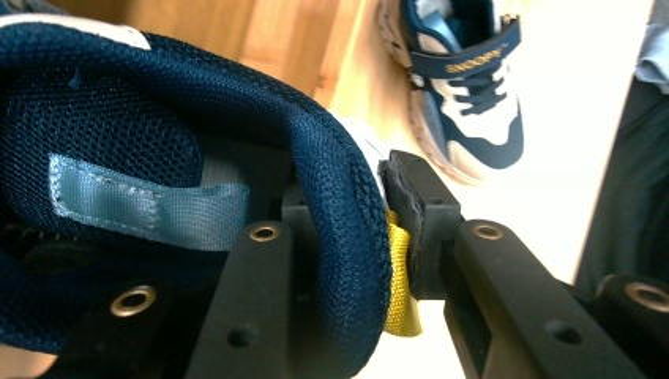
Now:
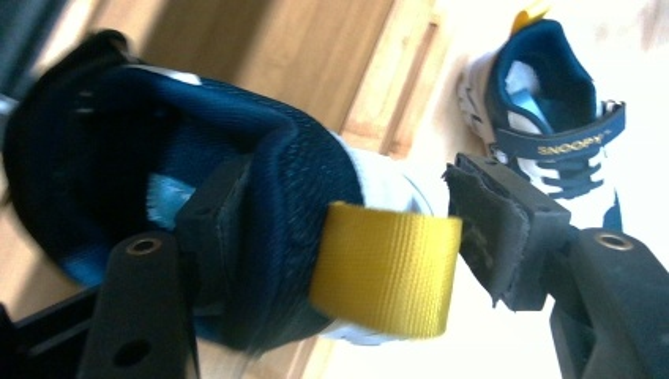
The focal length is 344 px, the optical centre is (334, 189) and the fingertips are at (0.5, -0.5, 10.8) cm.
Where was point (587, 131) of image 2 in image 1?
[487, 46]
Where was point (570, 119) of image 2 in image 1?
[474, 35]
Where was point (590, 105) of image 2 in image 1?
[489, 19]
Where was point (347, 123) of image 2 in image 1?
[246, 50]
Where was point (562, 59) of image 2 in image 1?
out of view
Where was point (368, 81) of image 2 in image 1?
[260, 4]
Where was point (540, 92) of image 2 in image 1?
[452, 13]
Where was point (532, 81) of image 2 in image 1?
[445, 3]
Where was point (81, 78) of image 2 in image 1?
out of view
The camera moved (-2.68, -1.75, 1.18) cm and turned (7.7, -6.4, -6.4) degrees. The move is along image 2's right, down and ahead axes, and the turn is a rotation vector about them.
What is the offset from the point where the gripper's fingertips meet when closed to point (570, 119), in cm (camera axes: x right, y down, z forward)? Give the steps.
Match in image 1: (474, 35)
Lens distortion: small
Without the rotation = (474, 35) rotated by (-7.7, 6.4, 6.4) degrees = (527, 99)
Disparity in x = 527 − 570 = -43 px
Pixels from centre = 527 − 334 = 193 px
Depth = (focal length × move right − pixels from centre × move ahead) ÷ disparity = (344 × (-2.68) − 193 × 1.18) ÷ (-43) = (-921.92 − 227.74) ÷ (-43) = -1149.66 ÷ (-43) = 26.7 cm
Right of the camera ≈ 18.5 cm
Down from the camera ≈ -5.5 cm
Offset = (right, down, depth) − fingertips = (18.5, -5.5, 26.7) − (0.5, -0.5, 10.8) = (18.0, -5.0, 15.9) cm
Between the fingers? no
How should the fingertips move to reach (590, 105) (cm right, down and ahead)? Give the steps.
Match in image 1: (489, 19)
Lens distortion: small
Without the rotation = (489, 19) rotated by (-7.7, 6.4, 6.4) degrees = (544, 85)
Disparity in x = 544 − 590 = -46 px
Pixels from centre = 544 − 334 = 210 px
Depth = (focal length × move right − pixels from centre × move ahead) ÷ disparity = (344 × (-2.68) − 210 × 1.18) ÷ (-46) = (-921.92 − 247.8) ÷ (-46) = -1169.72 ÷ (-46) = 25.4 cm
Right of the camera ≈ 19.2 cm
Down from the camera ≈ -6.3 cm
Offset = (right, down, depth) − fingertips = (19.2, -6.3, 25.4) − (0.5, -0.5, 10.8) = (18.7, -5.8, 14.6) cm
Between the fingers? no
